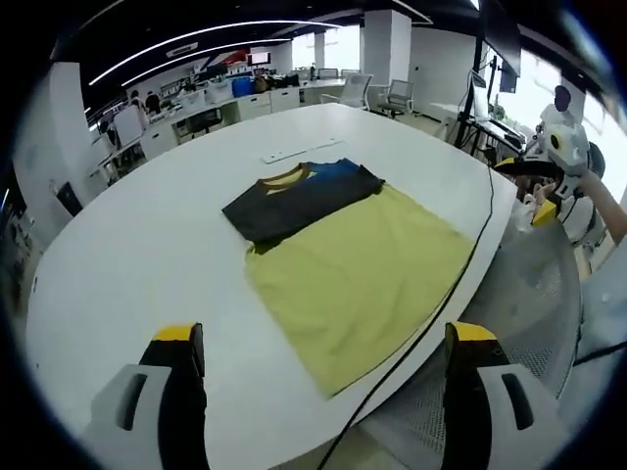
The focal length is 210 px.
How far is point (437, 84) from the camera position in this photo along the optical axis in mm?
3174

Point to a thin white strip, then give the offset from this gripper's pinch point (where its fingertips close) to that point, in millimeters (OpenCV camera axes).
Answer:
[299,152], offset (-68, -308, 469)

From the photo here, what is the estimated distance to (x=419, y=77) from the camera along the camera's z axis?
3.375 meters

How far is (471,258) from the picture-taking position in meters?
0.312

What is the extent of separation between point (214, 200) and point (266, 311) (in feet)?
1.036

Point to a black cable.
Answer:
[461, 274]

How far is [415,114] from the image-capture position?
160.71 inches

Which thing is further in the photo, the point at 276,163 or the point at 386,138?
the point at 386,138

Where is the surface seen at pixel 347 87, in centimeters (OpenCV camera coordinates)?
(28.2, -169.5, 189.6)

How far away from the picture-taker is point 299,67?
4.924 meters

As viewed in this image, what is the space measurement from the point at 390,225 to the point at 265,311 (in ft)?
0.851

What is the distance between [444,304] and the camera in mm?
258

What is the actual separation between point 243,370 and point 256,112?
251.6 centimetres

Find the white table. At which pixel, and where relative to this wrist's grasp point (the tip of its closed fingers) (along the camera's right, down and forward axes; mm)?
[147, 255], offset (-369, -12, 197)

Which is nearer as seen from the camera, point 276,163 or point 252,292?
point 252,292

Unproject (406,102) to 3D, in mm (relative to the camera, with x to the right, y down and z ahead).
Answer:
(1428, -2297, 2779)

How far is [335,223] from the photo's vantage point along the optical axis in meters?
0.371

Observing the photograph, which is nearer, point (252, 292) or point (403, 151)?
point (252, 292)

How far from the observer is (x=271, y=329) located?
24.2 cm

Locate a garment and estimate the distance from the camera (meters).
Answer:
(362, 273), 0.299 meters

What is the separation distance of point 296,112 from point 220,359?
1.153 meters
